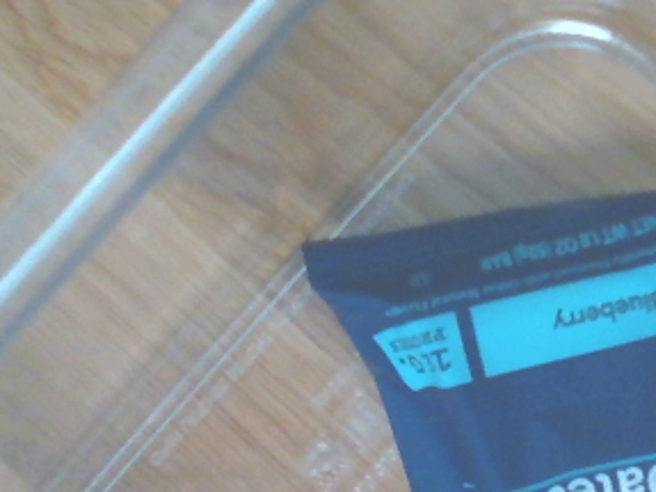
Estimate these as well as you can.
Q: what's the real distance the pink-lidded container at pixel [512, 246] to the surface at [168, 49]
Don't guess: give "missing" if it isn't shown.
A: missing
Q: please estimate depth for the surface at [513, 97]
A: 24.5 cm
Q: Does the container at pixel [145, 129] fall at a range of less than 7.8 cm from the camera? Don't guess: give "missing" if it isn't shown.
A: no
